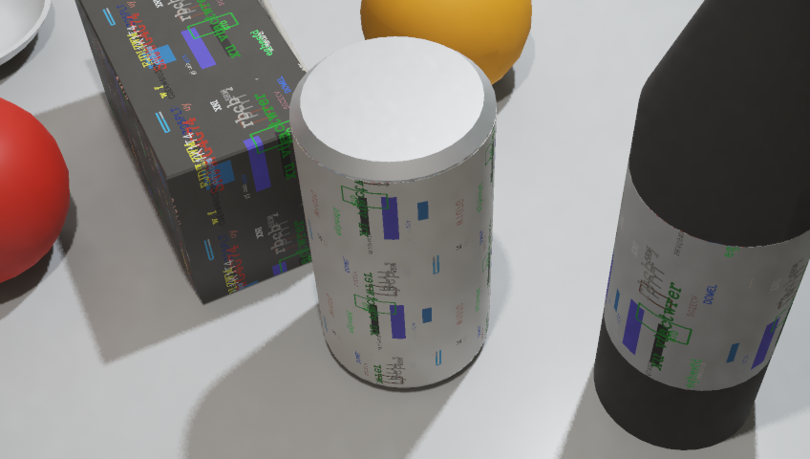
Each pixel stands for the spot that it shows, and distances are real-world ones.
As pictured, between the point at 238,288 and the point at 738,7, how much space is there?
9.73 inches

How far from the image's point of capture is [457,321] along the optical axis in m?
0.39

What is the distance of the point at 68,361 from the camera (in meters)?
0.43

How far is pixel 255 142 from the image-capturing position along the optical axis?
0.40 meters

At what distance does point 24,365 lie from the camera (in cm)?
43.0

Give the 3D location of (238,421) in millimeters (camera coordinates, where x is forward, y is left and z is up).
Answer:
(410, 63, -72)

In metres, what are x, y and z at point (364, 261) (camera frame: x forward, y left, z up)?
(0.357, 0.013, -0.010)

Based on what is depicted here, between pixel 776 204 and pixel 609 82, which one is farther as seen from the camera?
pixel 609 82

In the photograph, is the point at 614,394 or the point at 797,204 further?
the point at 614,394

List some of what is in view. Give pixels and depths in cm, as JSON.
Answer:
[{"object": "box", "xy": [208, 129], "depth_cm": 40.4}]

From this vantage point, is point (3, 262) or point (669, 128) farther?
point (3, 262)

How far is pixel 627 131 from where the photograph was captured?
502 millimetres

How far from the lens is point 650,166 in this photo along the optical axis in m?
0.31

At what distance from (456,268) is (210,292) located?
0.12 m

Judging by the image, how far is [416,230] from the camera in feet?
1.13

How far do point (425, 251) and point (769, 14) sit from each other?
133 mm

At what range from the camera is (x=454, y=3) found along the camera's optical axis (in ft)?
1.53

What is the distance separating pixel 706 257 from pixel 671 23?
26.6 centimetres
